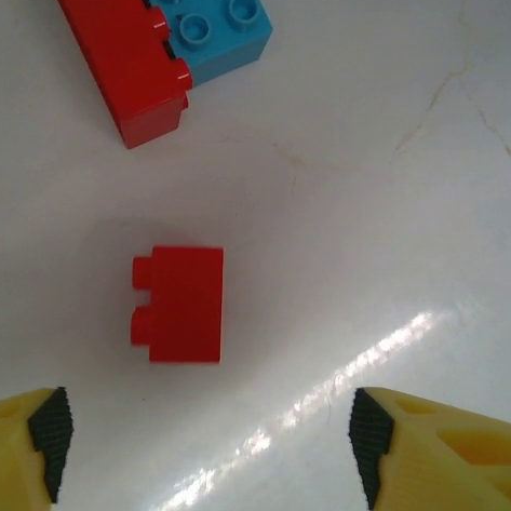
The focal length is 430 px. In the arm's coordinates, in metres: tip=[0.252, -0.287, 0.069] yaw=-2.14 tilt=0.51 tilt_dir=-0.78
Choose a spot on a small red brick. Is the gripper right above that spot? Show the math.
Small red brick: pixel (180, 304)
Going straight down, the gripper lands at: (190, 360)
Offset right in the picture ~ -0.005 m
Offset up in the picture ~ 0.022 m
Picture right, in the arm's axes = (cos(yaw), sin(yaw)) = (cos(-2.14), sin(-2.14)) = (-0.539, -0.842)
Picture up, in the arm's axes = (-sin(yaw), cos(yaw)) = (0.842, -0.539)
Move = offset right * picture right + offset up * picture up = -0.005 * (-0.539, -0.842) + 0.022 * (0.842, -0.539) = (0.021, -0.008) m
Target = tip + move = (0.252, -0.287) + (0.021, -0.008) = (0.273, -0.295) m
Length of the move = sqrt(0.021**2 + (-0.008)**2) = 0.022 m
Lined up (within 0.02 m)? 0.022 >= 0.02, so no
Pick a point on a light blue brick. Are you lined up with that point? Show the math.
Light blue brick: pixel (217, 25)
Going straight down, the gripper lands at: (190, 360)
Offset right in the picture ~ 0.008 m
Offset up in the picture ~ 0.105 m
Picture right, in the arm's axes = (cos(yaw), sin(yaw)) = (cos(-2.14), sin(-2.14)) = (-0.539, -0.842)
Picture up, in the arm's axes = (-sin(yaw), cos(yaw)) = (0.842, -0.539)
Move = offset right * picture right + offset up * picture up = 0.008 * (-0.539, -0.842) + 0.105 * (0.842, -0.539) = (0.084, -0.063) m
Target = tip + move = (0.252, -0.287) + (0.084, -0.063) = (0.336, -0.350) m
Length of the move = sqrt(0.084**2 + (-0.063)**2) = 0.105 m
Lined up (within 0.02 m)? 0.105 >= 0.02, so no
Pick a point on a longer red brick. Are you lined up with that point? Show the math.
Longer red brick: pixel (126, 74)
Going straight down, the gripper lands at: (190, 360)
Offset right in the picture ~ -0.019 m
Offset up in the picture ~ 0.083 m
Picture right, in the arm's axes = (cos(yaw), sin(yaw)) = (cos(-2.14), sin(-2.14)) = (-0.539, -0.842)
Picture up, in the arm's axes = (-sin(yaw), cos(yaw)) = (0.842, -0.539)
Move = offset right * picture right + offset up * picture up = -0.019 * (-0.539, -0.842) + 0.083 * (0.842, -0.539) = (0.080, -0.029) m
Target = tip + move = (0.252, -0.287) + (0.080, -0.029) = (0.332, -0.316) m
Length of the move = sqrt(0.080**2 + (-0.029)**2) = 0.085 m
Lined up (within 0.02 m)? 0.085 >= 0.02, so no
